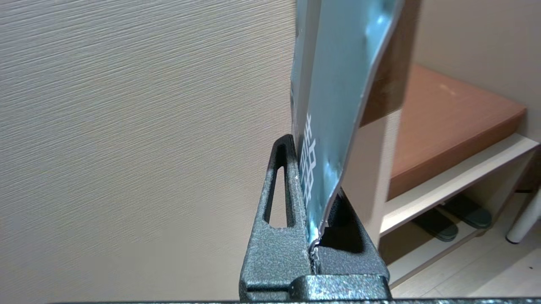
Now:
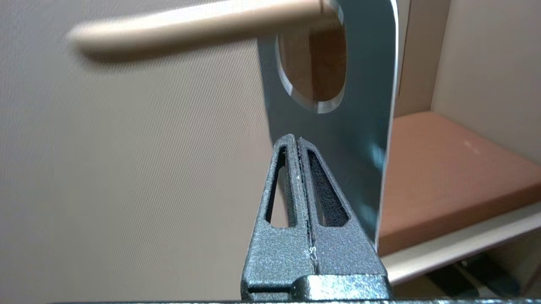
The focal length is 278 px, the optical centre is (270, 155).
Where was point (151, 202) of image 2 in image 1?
[149, 165]
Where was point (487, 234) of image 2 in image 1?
[471, 171]
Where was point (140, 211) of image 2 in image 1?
[137, 180]
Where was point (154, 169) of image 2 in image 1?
[149, 118]
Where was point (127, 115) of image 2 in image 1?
[100, 35]
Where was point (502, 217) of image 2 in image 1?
[481, 153]
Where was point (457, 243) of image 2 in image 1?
[445, 183]
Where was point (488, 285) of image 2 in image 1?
[465, 219]
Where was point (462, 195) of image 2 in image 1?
[447, 136]
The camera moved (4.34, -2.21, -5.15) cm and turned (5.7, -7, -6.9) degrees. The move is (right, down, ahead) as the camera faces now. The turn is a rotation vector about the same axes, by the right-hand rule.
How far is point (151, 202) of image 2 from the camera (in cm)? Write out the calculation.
In image 1: (149, 165)
Lens distortion: small
Without the rotation = (149, 165) rotated by (-5.7, 7, 6.9) degrees = (185, 180)
Disparity in x = 185 − 151 = 34 px
Pixels from centre = 185 − 270 = -85 px
Depth = (focal length × move right − pixels from centre × move ahead) / disparity = (278 × 4.34 − (-85) × (-5.15)) / 34 = (1206.52 − 437.75) / 34 = 768.77 / 34 = 22.6 cm
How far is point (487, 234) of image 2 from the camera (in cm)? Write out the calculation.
In image 1: (471, 171)
Lens distortion: small
Without the rotation = (471, 171) rotated by (-5.7, 7, 6.9) degrees = (526, 232)
Disparity in x = 526 − 487 = 39 px
Pixels from centre = 526 − 270 = 256 px
Depth = (focal length × move right − pixels from centre × move ahead) / disparity = (278 × 4.34 − 256 × (-5.15)) / 39 = (1206.52 − (-1318.4)) / 39 = 2524.92 / 39 = 64.7 cm
